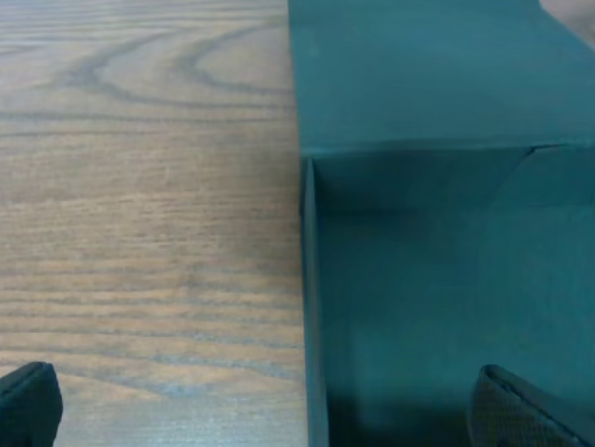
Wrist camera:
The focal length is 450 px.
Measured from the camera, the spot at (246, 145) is 329 millimetres away.
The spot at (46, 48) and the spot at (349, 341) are 341 millimetres apart.
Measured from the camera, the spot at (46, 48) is 362 millimetres away.
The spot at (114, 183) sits 318 millimetres from the camera.
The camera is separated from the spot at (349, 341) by 281 millimetres.
